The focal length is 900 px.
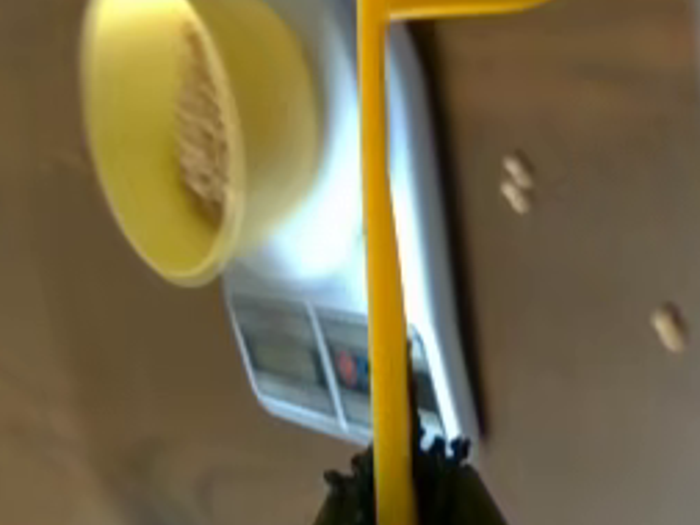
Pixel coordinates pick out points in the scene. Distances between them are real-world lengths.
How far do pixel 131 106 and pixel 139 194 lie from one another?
1.51 inches

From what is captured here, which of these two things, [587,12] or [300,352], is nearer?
[587,12]

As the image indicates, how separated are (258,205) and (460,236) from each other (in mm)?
80

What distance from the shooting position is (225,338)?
51.6 cm

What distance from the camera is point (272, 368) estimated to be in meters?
0.444

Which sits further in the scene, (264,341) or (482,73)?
(264,341)

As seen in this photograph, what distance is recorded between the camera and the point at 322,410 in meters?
0.422

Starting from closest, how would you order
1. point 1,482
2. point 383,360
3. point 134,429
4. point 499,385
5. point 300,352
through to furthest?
point 383,360
point 499,385
point 300,352
point 134,429
point 1,482

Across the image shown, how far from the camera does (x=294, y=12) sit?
325 mm

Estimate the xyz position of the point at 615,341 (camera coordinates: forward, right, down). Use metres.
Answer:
(0.297, 0.089, 0.026)

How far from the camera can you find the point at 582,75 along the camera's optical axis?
0.926ft

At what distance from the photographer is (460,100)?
32.7 centimetres

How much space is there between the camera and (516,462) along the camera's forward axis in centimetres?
35.0

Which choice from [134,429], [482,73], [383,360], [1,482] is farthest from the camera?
[1,482]

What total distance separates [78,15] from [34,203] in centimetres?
19.9

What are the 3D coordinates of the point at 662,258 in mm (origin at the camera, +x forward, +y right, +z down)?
(275, 97, -1)

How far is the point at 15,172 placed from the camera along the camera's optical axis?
29.36 inches

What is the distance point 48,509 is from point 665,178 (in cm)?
77.7

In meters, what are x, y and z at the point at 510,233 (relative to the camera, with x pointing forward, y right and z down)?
(0.324, 0.058, -0.011)

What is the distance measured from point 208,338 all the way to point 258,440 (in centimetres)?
6.7

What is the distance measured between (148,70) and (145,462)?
36.0 centimetres

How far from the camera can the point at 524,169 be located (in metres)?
0.310

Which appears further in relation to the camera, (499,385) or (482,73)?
(499,385)
